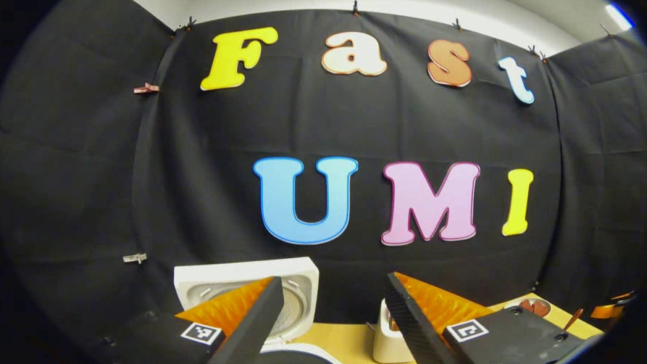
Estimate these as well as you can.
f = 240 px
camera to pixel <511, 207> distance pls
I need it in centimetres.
around 67.0 cm
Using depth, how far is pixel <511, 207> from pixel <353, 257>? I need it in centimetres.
around 64.1 cm
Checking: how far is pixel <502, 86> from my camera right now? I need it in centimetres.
around 68.9 cm
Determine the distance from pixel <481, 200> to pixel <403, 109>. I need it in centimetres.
around 46.1 cm
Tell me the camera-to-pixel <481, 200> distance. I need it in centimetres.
around 68.3 cm
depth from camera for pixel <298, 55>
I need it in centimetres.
around 74.7 cm
